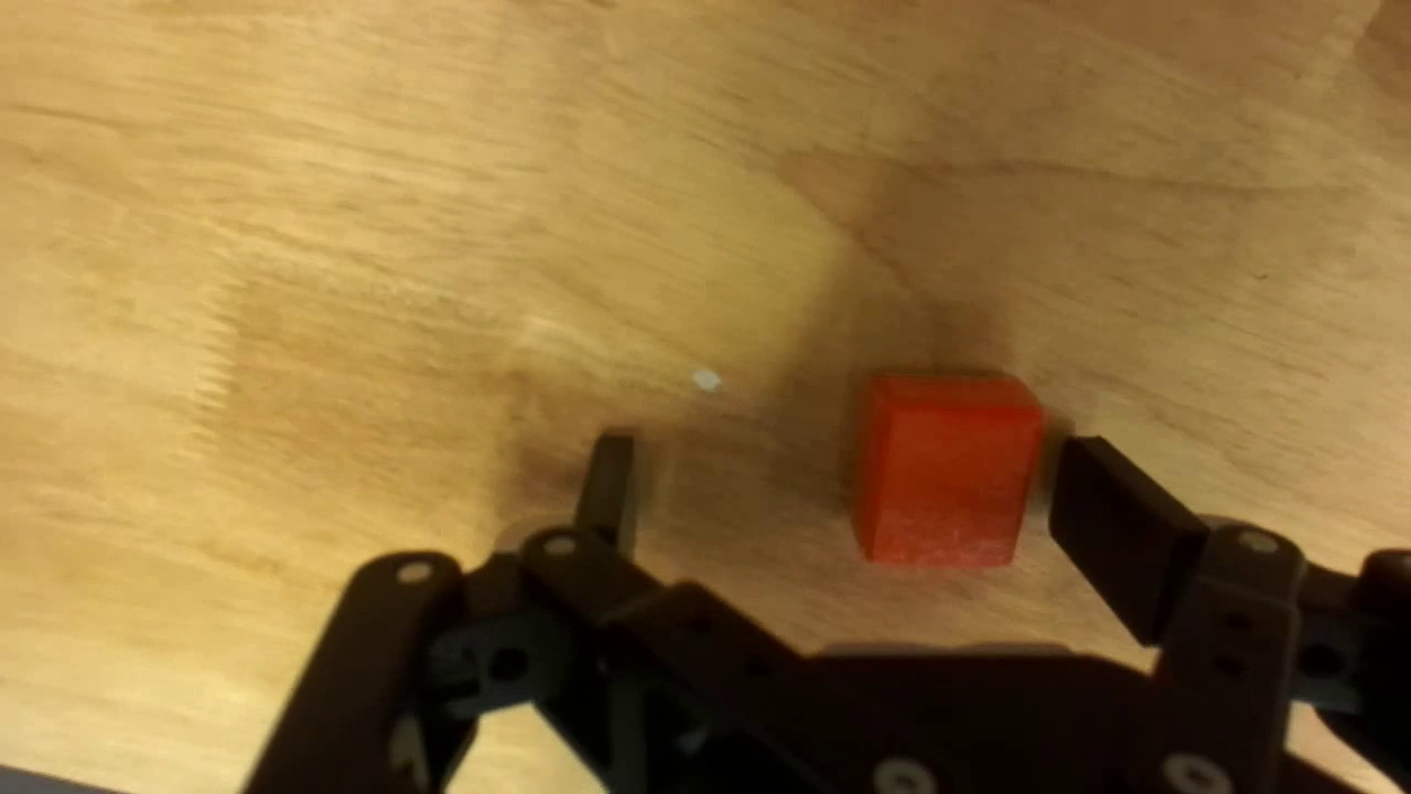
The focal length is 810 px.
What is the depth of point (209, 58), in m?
0.132
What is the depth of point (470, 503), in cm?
16.4
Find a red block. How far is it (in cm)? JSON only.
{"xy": [950, 478], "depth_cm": 14.2}
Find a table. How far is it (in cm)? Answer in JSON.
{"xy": [365, 168], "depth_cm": 13.9}
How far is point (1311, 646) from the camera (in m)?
0.114
